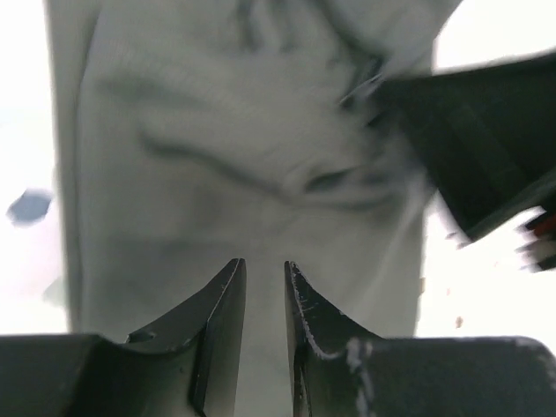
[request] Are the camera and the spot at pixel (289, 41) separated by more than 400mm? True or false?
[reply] False
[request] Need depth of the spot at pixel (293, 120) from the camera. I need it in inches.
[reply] 7.1
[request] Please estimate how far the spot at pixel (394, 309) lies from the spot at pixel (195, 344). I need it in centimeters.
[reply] 22.7
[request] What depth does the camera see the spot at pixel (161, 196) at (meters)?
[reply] 0.159
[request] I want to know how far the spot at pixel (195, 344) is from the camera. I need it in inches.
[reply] 2.7
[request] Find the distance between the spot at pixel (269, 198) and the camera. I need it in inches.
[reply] 7.1
